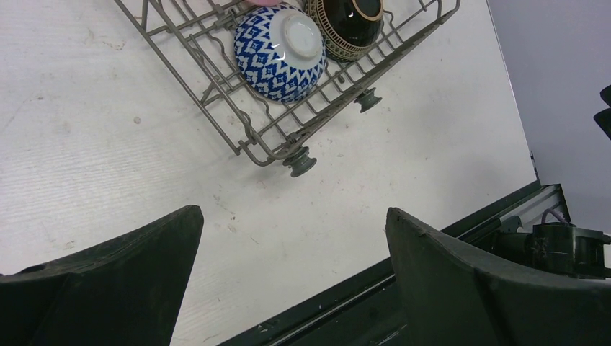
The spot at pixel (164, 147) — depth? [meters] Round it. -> 0.32 m.
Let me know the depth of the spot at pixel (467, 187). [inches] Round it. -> 22 in.
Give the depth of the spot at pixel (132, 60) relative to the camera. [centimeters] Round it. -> 31 cm.
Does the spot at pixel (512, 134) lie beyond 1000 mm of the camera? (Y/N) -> N.
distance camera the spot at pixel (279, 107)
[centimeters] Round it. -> 39 cm.
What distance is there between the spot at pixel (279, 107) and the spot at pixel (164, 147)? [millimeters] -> 144 mm.
